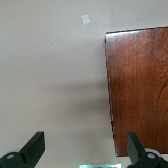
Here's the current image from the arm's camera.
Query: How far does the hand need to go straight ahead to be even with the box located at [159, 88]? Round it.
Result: 19cm more.
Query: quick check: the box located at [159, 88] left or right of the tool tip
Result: Hmm, right.
